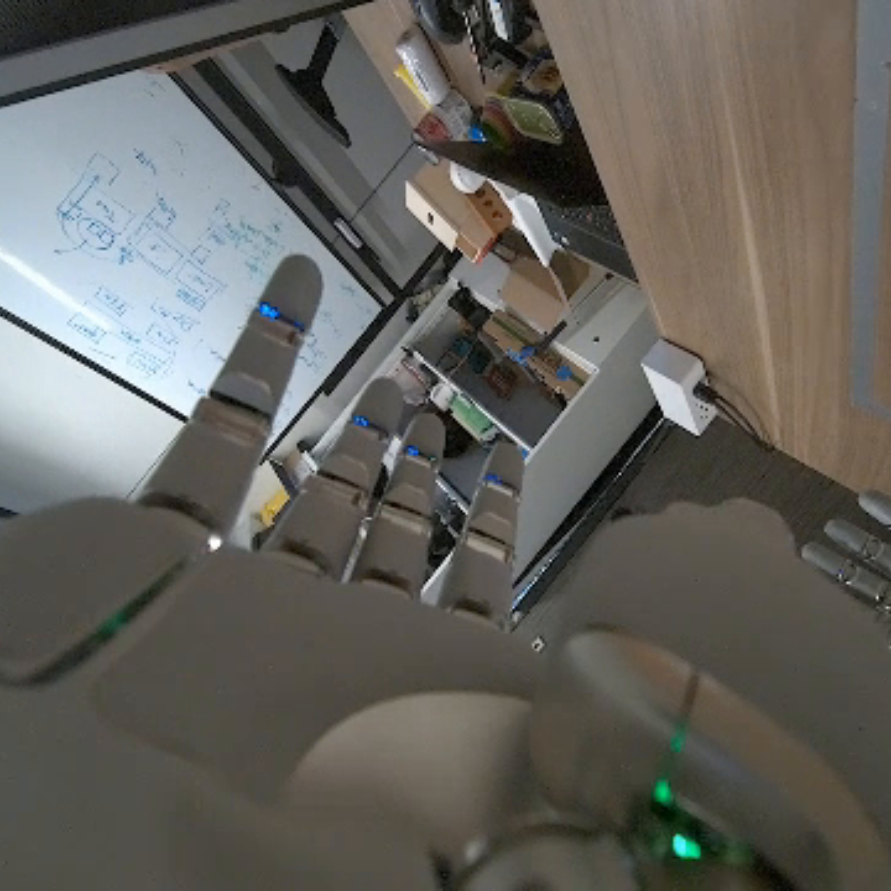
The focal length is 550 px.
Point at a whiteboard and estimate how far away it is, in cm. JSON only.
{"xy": [115, 231], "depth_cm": 157.1}
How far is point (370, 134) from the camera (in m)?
1.908
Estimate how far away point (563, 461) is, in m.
2.103
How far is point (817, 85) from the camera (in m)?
0.332
